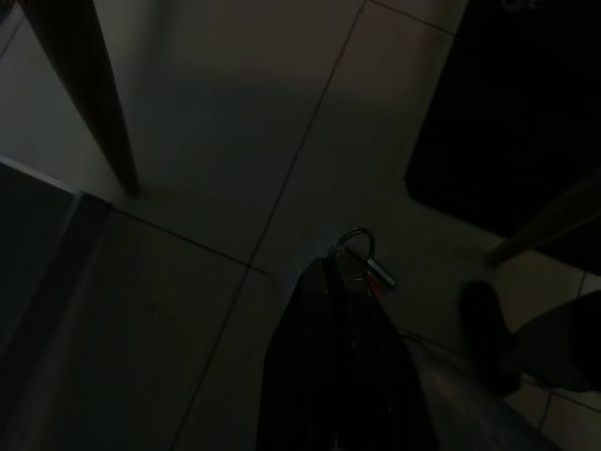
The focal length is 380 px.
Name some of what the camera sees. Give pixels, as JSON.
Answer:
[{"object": "tiled floor", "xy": [215, 141]}, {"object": "metal key ring", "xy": [362, 246]}]

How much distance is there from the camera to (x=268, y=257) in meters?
0.669

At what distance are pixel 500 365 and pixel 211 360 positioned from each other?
0.477 meters

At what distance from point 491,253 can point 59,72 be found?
689 mm

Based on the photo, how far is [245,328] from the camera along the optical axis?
65.1cm

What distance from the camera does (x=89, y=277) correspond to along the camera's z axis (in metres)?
0.646

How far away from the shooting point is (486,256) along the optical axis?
2.256 feet

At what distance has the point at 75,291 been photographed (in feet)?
2.102

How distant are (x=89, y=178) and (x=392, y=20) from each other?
651 millimetres

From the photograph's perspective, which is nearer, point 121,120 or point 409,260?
point 121,120

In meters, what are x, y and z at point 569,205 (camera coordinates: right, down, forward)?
(0.323, -0.027, 0.445)

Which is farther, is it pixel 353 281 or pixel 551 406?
pixel 551 406

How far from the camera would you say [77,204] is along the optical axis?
1.915 ft

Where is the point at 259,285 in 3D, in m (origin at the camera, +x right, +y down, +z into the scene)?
(-0.072, 0.101, 0.662)

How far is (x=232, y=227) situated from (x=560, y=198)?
19.45 inches

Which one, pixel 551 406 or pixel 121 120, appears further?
pixel 551 406

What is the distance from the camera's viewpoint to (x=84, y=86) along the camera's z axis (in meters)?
0.344

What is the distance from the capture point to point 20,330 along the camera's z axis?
58.2 centimetres
